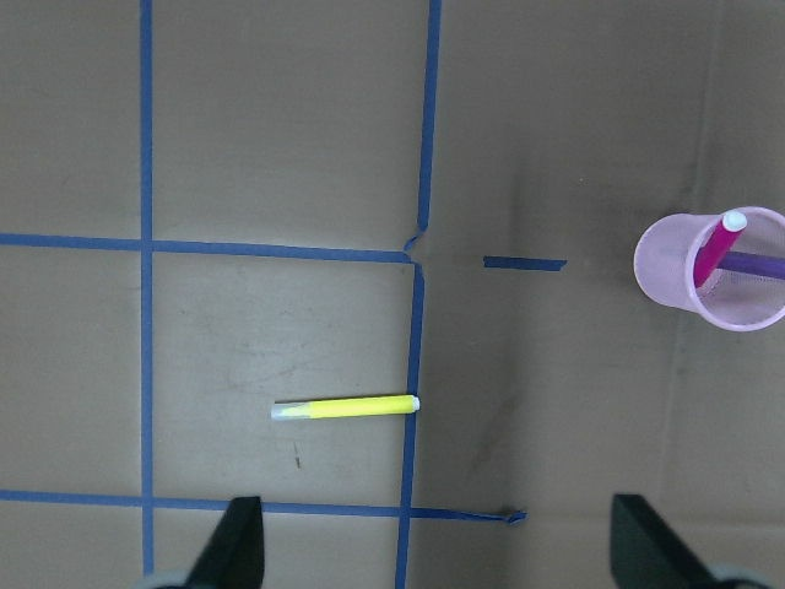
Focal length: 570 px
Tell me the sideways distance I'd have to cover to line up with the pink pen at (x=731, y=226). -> 8.6 in right to line up with the pink pen at (x=731, y=226).
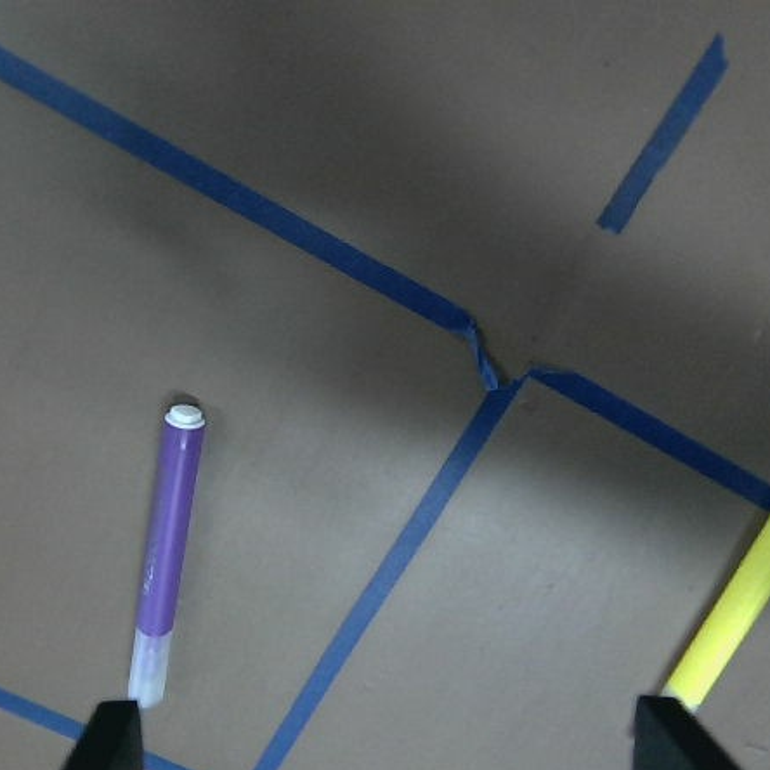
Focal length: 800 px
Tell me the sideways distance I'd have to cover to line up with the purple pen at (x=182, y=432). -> 2.7 in left to line up with the purple pen at (x=182, y=432).
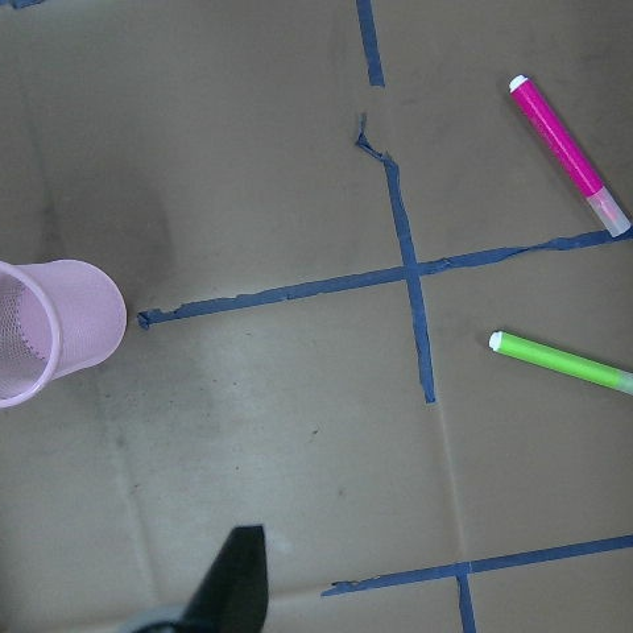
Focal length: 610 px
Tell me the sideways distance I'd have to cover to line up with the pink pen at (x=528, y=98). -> 2.9 in right to line up with the pink pen at (x=528, y=98).
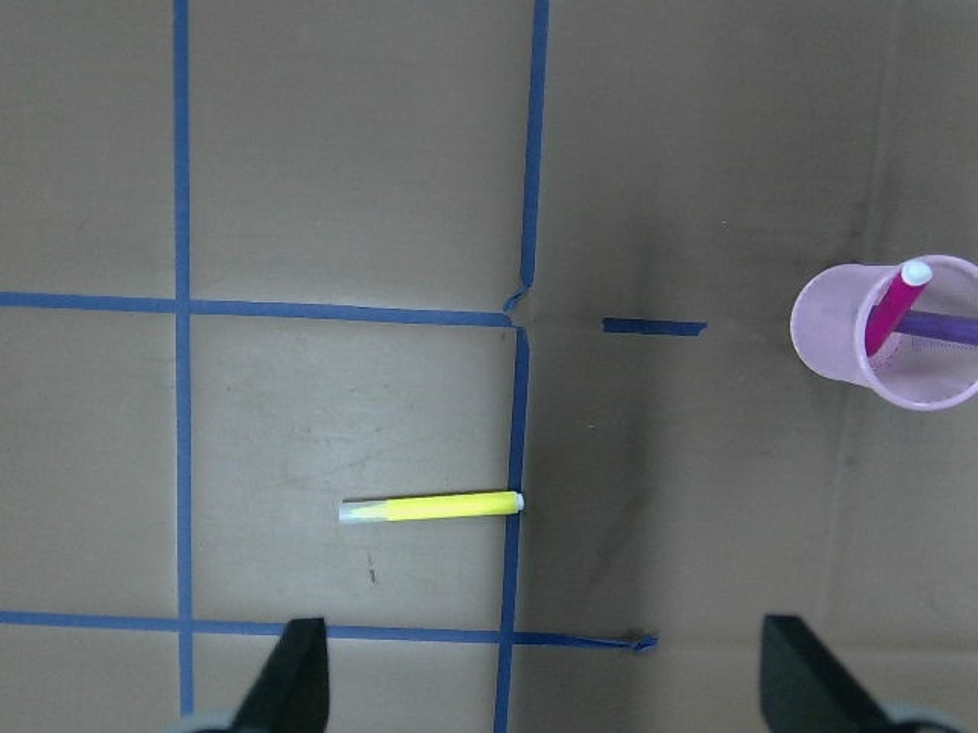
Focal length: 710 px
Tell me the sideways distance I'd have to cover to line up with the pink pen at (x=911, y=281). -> 8.6 in right to line up with the pink pen at (x=911, y=281).
